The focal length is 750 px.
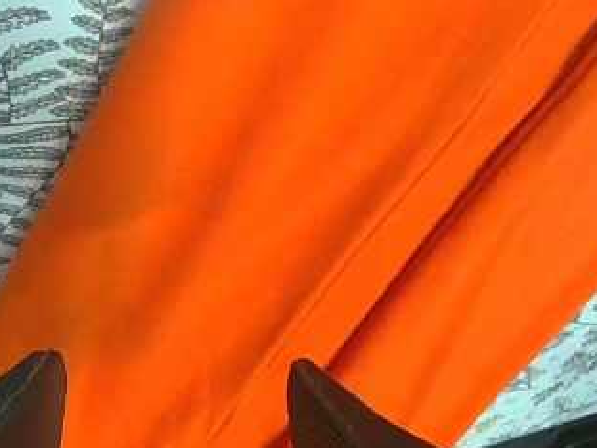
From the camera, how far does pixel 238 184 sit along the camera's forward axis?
0.574ft

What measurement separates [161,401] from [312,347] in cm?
5.1

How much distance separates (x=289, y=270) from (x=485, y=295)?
0.088 metres

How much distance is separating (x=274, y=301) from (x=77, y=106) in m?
0.086

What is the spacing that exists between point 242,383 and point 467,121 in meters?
0.097

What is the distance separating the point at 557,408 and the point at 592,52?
234mm

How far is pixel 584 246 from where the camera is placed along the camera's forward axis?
0.280 metres

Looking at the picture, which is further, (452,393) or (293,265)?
(452,393)

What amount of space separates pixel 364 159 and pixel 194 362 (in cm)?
7.2

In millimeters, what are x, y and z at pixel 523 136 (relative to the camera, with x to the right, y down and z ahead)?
(63, -24, 228)

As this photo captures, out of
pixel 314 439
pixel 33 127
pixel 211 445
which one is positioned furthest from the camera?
pixel 211 445

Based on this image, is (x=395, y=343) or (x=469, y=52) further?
(x=395, y=343)

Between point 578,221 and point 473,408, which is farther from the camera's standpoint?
point 473,408

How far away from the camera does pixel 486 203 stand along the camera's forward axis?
23.2cm

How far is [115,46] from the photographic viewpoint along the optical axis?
0.143 meters

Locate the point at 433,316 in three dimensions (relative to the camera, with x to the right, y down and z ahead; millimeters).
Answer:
(43, 30, 250)

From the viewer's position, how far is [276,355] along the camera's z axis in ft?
0.735

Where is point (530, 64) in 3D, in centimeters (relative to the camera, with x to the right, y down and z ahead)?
(5.9, -4.1, 21.0)

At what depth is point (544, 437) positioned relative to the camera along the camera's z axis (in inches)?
16.59

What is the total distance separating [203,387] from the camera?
0.710ft

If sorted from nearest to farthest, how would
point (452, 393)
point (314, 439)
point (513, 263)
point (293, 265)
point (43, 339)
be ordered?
point (314, 439)
point (43, 339)
point (293, 265)
point (513, 263)
point (452, 393)

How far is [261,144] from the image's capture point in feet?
0.562

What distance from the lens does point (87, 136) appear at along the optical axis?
0.150m
